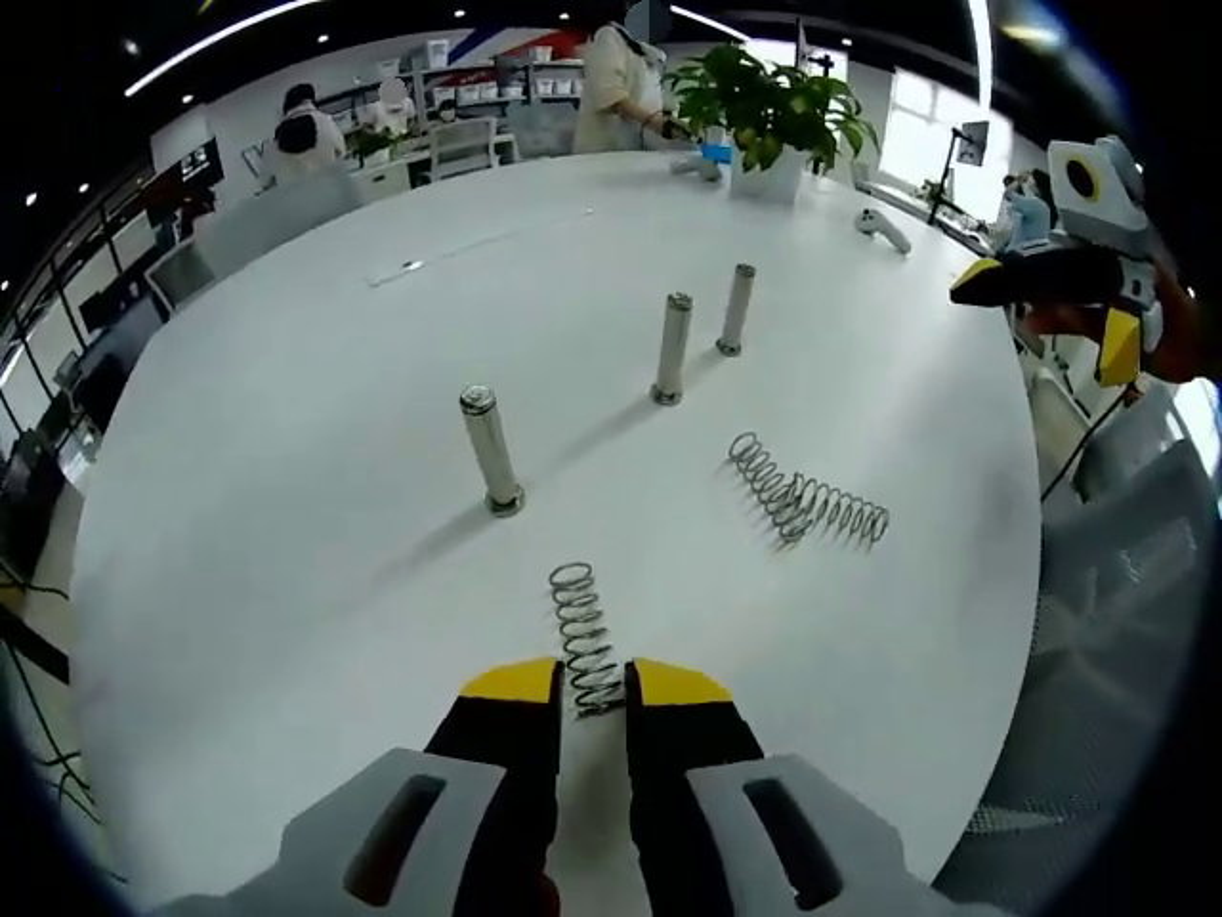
Set the gripper width for the spring: how wide is it? Give it in centimetres. Return JSON.
Answer:
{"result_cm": 1.7}
How far from the camera would you say the spring is? Give it in centimetres. Return JSON.
Answer:
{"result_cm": 13.8}
